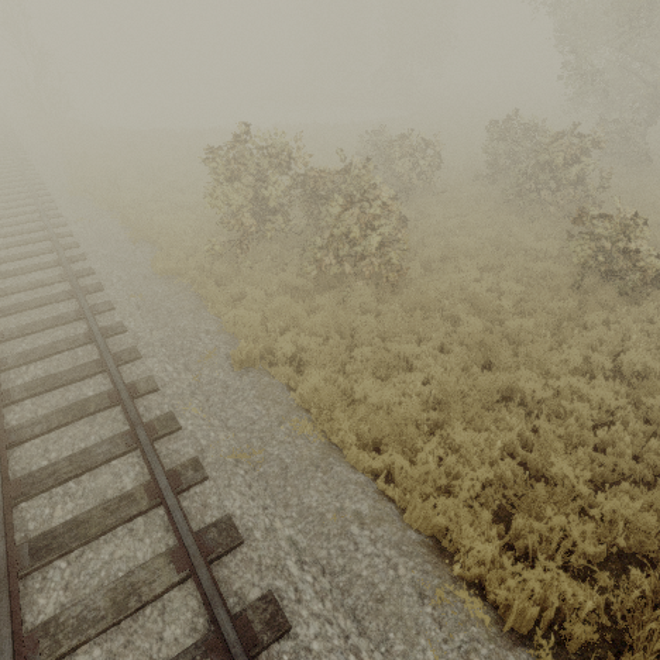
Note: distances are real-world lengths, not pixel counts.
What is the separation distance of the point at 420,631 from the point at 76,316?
8.18 m

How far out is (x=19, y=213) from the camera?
1503cm

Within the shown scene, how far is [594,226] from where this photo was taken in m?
10.2

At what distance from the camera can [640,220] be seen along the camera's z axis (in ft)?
30.4

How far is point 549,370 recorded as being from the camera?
26.0 feet

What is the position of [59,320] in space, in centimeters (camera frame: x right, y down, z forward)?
(-516, -25, 927)

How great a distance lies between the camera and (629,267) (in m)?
9.44

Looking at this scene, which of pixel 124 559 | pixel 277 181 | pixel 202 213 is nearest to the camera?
pixel 124 559

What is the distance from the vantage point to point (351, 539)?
5343mm

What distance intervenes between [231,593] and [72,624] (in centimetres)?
140

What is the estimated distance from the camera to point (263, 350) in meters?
8.82

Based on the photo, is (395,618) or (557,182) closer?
(395,618)

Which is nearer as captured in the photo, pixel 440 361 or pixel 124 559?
pixel 124 559

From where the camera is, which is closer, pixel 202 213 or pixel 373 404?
pixel 373 404

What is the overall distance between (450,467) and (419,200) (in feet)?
38.4

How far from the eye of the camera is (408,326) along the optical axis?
9220 mm

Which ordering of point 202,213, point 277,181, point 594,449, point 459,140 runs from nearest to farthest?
point 594,449, point 277,181, point 202,213, point 459,140

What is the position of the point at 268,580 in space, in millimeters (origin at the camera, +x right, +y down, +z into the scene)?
(-581, 2472, 4910)

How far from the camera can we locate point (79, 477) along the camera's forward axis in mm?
6162

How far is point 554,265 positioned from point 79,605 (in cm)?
1075
